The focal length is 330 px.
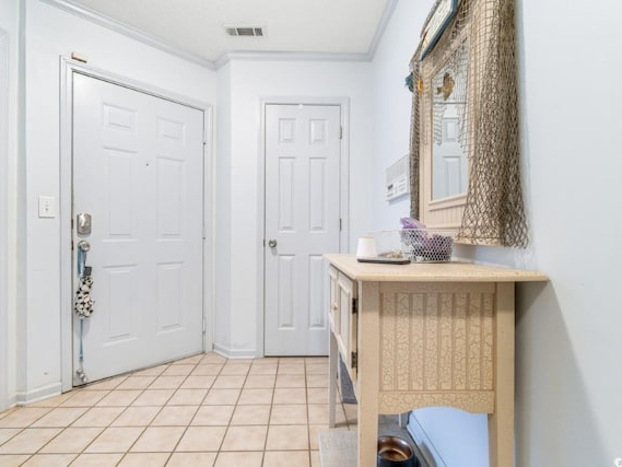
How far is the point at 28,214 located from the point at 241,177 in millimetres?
1354

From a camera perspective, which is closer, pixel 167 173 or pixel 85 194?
pixel 85 194

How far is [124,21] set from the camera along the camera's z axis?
2223mm

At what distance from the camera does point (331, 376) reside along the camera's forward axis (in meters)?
1.62

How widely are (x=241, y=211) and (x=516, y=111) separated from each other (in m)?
2.07

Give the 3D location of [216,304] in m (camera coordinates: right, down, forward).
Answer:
(-0.79, 0.60, 2.72)

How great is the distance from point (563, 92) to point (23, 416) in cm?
268

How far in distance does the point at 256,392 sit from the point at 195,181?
5.41 ft

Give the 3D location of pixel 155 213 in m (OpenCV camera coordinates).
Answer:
(-1.16, -0.15, 2.41)

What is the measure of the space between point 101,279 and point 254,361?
1245mm

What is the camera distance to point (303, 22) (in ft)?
7.30

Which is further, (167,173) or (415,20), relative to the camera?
(167,173)

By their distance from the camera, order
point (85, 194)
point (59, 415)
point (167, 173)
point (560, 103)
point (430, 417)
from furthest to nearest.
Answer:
1. point (167, 173)
2. point (85, 194)
3. point (59, 415)
4. point (430, 417)
5. point (560, 103)

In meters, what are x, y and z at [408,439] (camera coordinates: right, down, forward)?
(0.46, 0.97, 1.55)

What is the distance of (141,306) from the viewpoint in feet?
7.71

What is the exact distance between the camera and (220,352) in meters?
2.66

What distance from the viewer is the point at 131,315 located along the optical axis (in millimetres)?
2303

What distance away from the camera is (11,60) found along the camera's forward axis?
1813 mm

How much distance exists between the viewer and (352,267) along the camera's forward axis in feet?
3.10

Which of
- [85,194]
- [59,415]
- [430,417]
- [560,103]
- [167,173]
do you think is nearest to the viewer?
[560,103]

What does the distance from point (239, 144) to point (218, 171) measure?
0.31 metres

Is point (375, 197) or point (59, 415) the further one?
point (375, 197)

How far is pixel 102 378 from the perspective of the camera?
2154 millimetres
